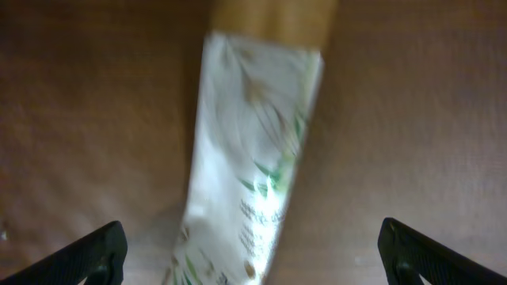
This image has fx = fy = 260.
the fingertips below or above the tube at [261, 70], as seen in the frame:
below
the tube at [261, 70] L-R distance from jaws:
right 0.4 centimeters
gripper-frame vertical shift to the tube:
up 5.6 centimeters
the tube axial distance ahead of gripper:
2.0 centimeters
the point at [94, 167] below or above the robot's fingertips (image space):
above
